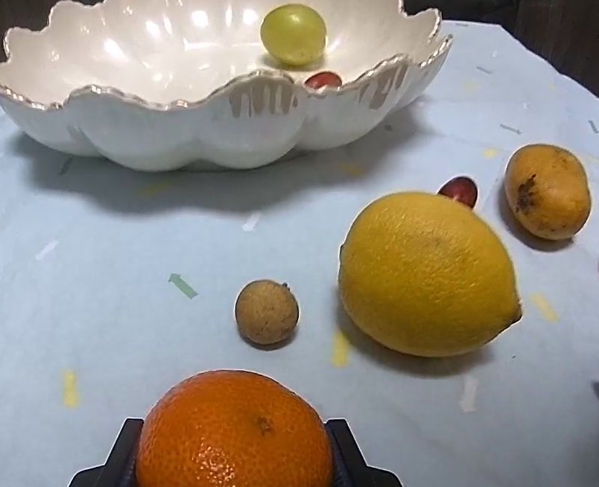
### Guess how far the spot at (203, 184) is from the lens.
Close to 22.5 cm.

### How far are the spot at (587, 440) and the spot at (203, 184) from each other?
Roughly 20.4 cm in a straight line.

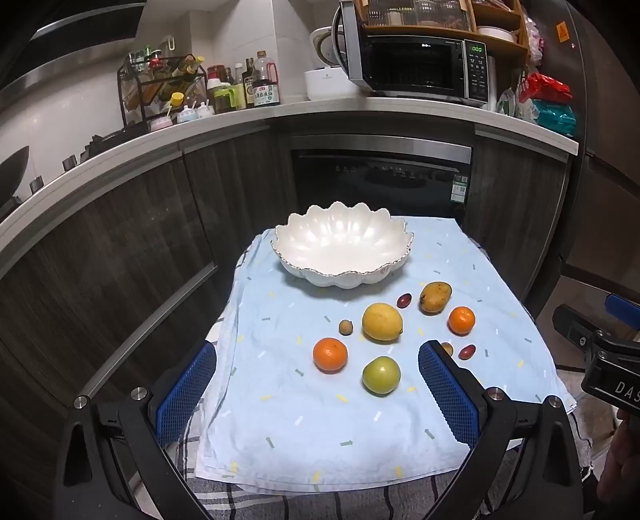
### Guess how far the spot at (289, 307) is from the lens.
Close to 42.5 cm.

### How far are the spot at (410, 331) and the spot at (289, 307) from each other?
Roughly 20.8 cm in a straight line.

